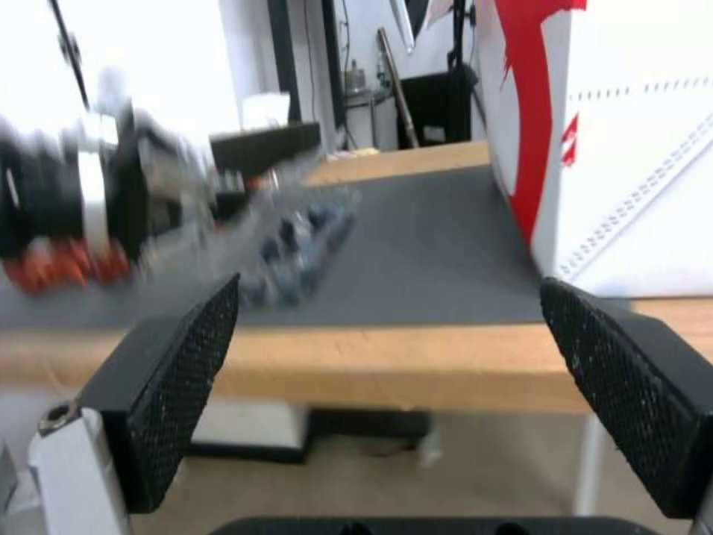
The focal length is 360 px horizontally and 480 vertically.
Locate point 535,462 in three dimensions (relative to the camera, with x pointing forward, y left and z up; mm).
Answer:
(1096, -545, -446)

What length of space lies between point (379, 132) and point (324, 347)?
1903 mm

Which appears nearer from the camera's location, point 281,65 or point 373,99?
point 281,65

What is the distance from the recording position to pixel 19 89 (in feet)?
3.26

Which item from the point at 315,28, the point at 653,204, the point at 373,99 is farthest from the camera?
the point at 373,99

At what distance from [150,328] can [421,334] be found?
6.82 inches

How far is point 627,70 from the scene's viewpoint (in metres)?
0.20

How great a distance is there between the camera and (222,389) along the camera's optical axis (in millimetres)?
245

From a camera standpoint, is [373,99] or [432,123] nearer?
[373,99]

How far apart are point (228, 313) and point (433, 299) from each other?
0.18 meters

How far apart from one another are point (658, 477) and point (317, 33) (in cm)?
143.0

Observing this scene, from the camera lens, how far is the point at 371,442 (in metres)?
1.25

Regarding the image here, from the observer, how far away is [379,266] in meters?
0.33

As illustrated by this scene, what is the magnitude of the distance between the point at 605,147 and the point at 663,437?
6.99 inches

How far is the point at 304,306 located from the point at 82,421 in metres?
0.23

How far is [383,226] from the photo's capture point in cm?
41.8

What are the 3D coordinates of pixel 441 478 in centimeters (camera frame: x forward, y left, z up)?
(110.0, -25.8, -48.3)

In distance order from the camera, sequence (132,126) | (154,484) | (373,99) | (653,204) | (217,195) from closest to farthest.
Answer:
(154,484) < (653,204) < (132,126) < (217,195) < (373,99)

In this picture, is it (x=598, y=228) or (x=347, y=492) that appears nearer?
(x=598, y=228)

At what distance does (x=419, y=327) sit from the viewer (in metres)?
0.24

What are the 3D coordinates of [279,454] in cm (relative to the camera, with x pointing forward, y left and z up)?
(123.2, 26.3, -47.9)

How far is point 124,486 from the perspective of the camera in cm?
7.1

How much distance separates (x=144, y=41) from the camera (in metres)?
0.89
